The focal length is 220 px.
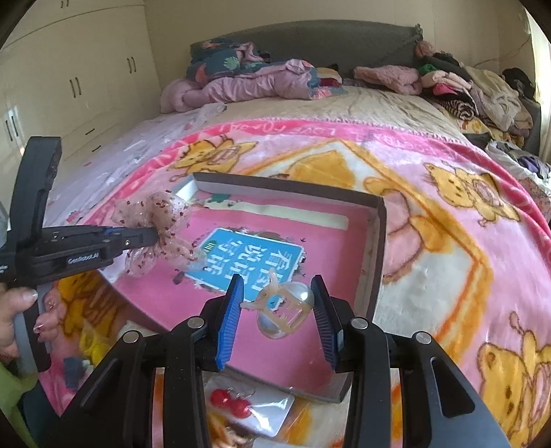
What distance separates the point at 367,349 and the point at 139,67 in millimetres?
3055

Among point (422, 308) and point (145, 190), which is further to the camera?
point (145, 190)

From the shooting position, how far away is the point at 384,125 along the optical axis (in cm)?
55.3

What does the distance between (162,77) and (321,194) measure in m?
2.96

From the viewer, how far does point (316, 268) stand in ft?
0.74

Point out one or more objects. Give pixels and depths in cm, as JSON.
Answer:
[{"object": "card", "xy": [236, 404], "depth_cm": 11.8}, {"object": "pink cartoon blanket", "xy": [441, 242], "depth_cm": 22.3}, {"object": "bow", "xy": [164, 213], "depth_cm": 18.9}]

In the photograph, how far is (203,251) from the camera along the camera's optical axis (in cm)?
25.8

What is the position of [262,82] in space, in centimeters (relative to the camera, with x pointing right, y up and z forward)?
(-7.6, 80.1, 106.6)

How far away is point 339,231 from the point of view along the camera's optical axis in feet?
0.86

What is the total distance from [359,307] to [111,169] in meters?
0.82

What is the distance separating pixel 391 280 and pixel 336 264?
2.50 inches

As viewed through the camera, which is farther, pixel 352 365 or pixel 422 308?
pixel 422 308

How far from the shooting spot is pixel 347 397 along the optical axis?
4.96 inches

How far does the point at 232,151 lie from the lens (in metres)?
0.49

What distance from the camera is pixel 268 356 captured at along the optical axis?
163 mm

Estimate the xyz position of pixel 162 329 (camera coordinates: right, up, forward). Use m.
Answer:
(-0.095, -0.088, 0.153)

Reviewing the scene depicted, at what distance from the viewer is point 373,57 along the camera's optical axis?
1251mm

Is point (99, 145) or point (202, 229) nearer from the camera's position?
point (202, 229)
